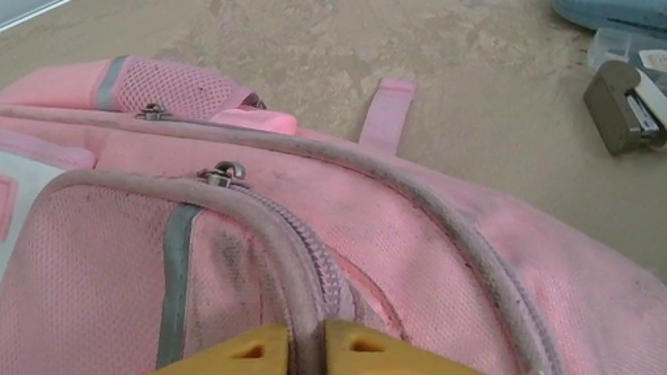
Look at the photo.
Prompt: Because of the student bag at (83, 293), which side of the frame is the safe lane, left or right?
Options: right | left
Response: right

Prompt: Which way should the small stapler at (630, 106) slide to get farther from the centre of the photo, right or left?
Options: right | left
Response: right

